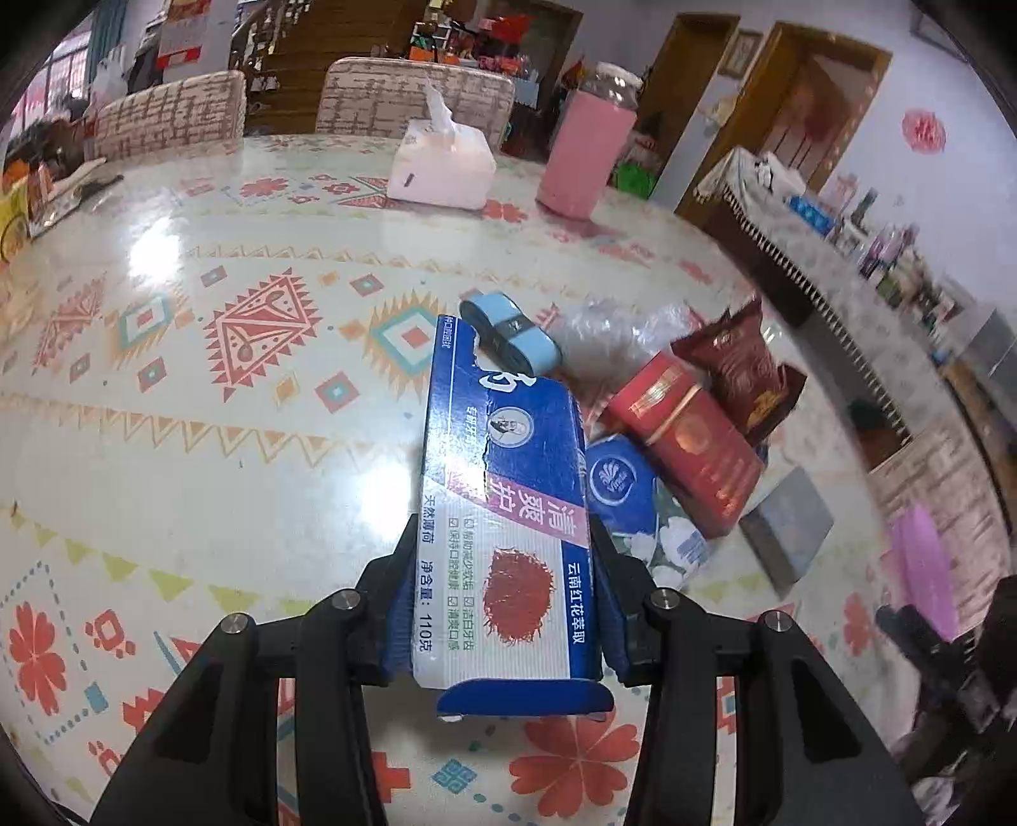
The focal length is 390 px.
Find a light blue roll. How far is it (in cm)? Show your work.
Location: (512, 331)
Opposite edges: (488, 356), (526, 316)
Size in pixels = √((526 − 488)² + (356 − 316)²) = 55 px
Real size ≈ 3.2 cm
Depth = focal length × real size ÷ size in pixels = 390 × 3.2 ÷ 55 = 22.7 cm
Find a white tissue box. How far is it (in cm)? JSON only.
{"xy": [442, 169], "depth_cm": 29.0}
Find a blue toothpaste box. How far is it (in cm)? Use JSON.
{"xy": [503, 509], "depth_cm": 10.5}
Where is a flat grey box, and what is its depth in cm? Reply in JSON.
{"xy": [789, 521], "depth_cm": 18.8}
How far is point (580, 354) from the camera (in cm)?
20.8
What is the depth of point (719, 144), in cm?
180.9
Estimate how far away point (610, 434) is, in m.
0.194
